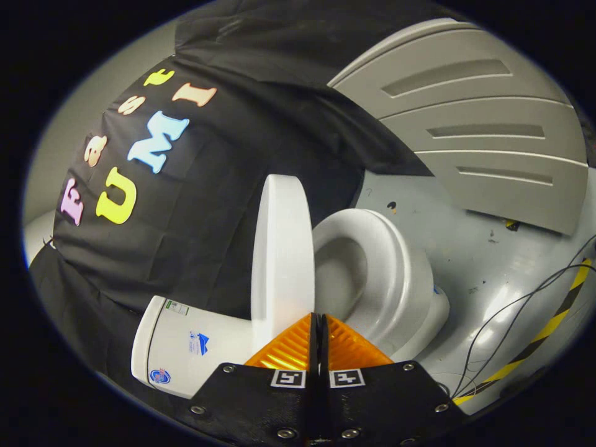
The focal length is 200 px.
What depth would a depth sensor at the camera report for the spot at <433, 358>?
30.1 cm

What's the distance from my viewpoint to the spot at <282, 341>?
10.2 cm

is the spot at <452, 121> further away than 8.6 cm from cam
yes

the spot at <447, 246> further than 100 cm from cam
no

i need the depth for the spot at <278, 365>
7.8 cm

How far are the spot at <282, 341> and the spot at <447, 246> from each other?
53.5 cm

